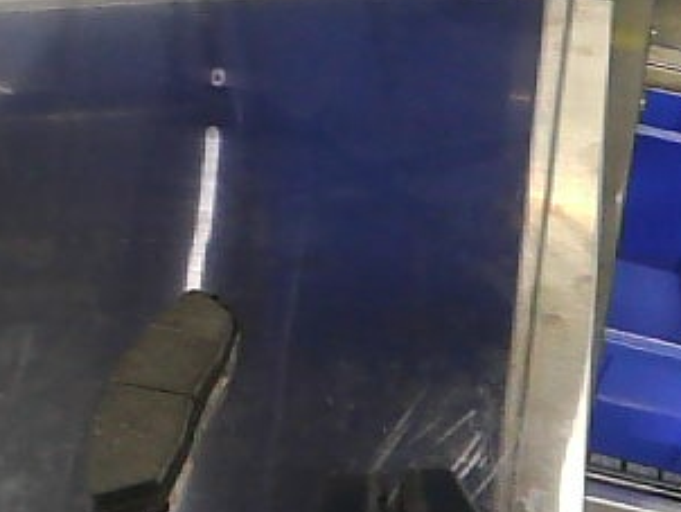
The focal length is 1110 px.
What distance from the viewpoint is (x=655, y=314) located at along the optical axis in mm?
1261

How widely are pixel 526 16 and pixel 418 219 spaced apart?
192 millimetres

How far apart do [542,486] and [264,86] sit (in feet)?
0.938

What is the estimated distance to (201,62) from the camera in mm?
607

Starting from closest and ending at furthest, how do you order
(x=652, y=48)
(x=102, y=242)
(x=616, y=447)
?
(x=102, y=242), (x=652, y=48), (x=616, y=447)

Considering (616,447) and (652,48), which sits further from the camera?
(616,447)

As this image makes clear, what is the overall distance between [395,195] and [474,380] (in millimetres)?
120

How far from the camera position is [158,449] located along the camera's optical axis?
1.273 feet

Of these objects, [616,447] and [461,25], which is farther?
[616,447]

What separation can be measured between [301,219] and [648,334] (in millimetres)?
829

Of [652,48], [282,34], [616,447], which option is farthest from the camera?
[616,447]

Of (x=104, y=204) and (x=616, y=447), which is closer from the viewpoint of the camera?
(x=104, y=204)

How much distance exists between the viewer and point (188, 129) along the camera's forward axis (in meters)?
0.560

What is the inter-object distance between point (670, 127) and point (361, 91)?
87.9cm

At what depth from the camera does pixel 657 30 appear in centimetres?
71.5

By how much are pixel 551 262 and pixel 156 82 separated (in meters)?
0.239

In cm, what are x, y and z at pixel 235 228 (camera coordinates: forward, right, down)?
(49.9, -4.7, -1.2)

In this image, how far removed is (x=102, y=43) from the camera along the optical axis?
0.623 metres

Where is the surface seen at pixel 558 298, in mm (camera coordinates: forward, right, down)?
(460, 91, 18)

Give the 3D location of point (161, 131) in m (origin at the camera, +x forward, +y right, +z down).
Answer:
(0.559, -0.089, -0.062)

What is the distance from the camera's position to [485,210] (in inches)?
19.90

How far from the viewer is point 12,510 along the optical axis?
0.385m

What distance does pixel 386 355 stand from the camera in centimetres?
43.7
